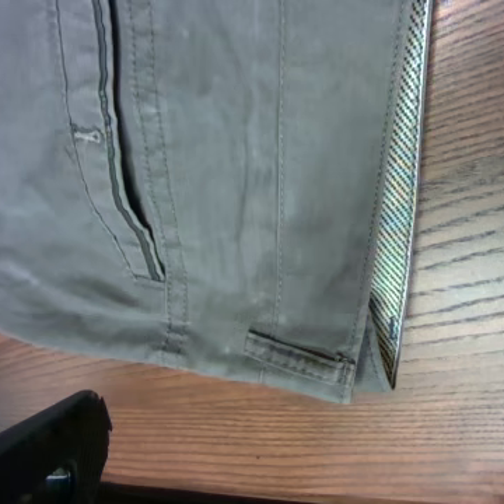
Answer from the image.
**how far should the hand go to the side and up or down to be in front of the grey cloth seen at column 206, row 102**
4.6 centimeters to the left, 5.0 centimeters up

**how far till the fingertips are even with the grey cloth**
About 11.6 centimeters

